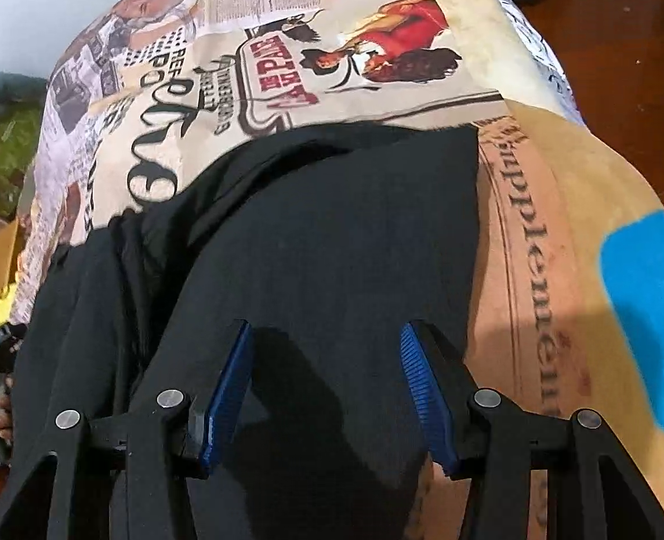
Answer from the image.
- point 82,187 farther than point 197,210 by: 27.1 centimetres
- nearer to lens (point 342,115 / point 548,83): point 342,115
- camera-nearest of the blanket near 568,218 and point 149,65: the blanket near 568,218
